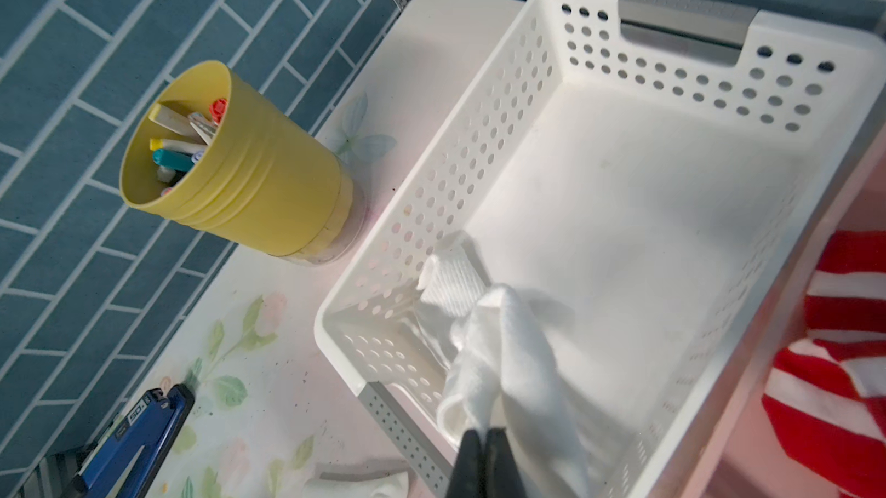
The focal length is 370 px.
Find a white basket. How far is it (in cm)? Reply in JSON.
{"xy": [629, 170], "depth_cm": 29.7}
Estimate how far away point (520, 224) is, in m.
0.314
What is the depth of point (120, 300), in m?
0.439
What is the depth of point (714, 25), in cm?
22.3
